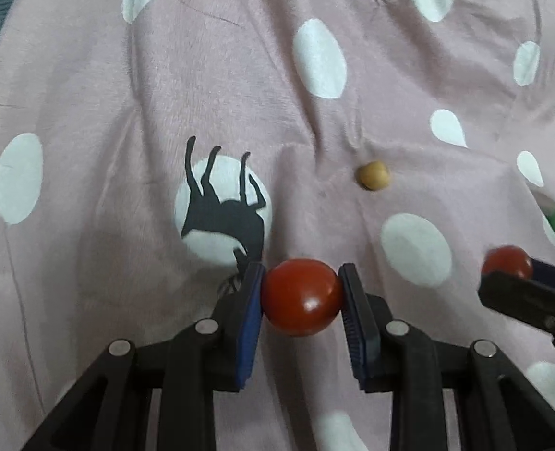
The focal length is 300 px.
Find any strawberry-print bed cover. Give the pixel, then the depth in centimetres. I can't see the strawberry-print bed cover here.
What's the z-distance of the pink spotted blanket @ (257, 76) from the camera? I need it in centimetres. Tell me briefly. 20 centimeters or so.
